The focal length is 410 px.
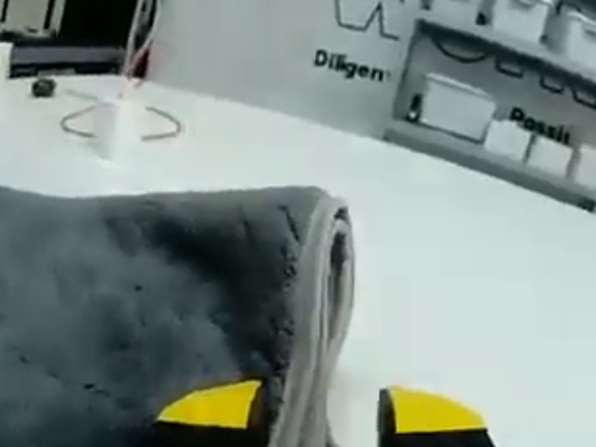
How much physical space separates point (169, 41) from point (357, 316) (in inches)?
105.96

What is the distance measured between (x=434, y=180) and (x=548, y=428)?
51.4 cm

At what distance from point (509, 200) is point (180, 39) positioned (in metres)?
2.412

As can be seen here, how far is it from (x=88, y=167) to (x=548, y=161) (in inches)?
87.12

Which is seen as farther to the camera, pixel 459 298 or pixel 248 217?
pixel 459 298

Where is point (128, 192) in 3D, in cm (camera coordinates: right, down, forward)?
(-14.1, -2.4, 32.0)

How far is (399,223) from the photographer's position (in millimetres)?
406

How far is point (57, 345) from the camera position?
11.6 centimetres

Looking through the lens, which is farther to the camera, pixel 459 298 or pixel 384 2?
pixel 384 2

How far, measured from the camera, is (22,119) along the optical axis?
45.0 centimetres

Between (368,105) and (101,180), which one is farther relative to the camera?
(368,105)

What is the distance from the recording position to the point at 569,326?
0.879 feet

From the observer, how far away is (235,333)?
0.415 feet

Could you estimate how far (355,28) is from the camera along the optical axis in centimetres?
232.3

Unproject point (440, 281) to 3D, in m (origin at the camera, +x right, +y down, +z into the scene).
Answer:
(0.110, 0.046, 0.303)

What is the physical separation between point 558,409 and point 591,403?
0.106 feet

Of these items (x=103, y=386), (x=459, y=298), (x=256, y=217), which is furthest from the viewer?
(x=459, y=298)

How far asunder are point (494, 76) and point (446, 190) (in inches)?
80.43

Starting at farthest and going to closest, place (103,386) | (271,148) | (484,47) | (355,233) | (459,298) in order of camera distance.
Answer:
(484,47), (271,148), (355,233), (459,298), (103,386)

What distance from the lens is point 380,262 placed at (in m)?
0.311

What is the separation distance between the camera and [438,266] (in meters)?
0.327

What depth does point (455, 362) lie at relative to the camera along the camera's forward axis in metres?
0.209

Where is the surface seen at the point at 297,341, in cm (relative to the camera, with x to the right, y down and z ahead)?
(0.0, 3.5, 11.8)
